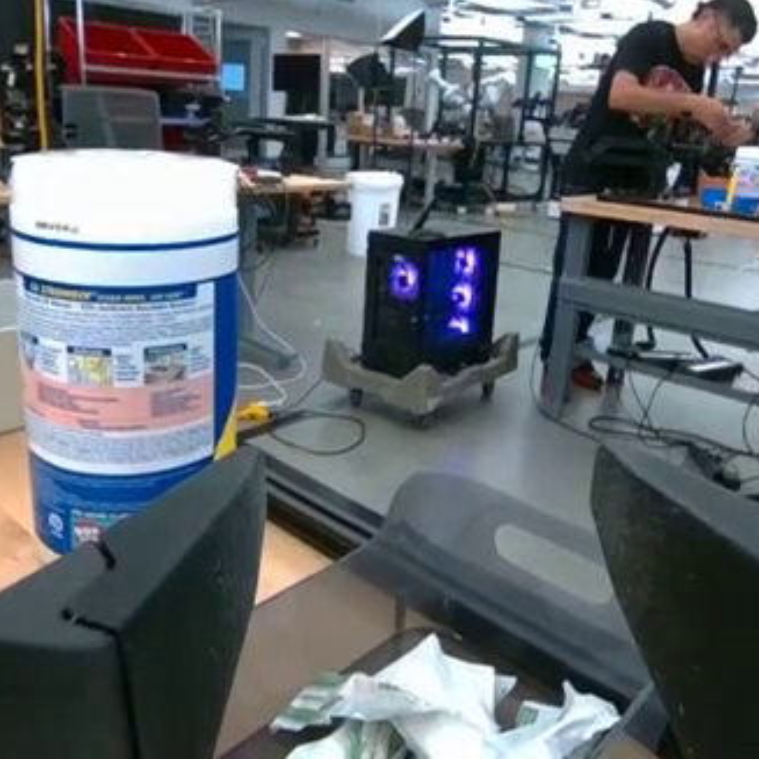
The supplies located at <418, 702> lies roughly 204 millimetres from the fingertips.
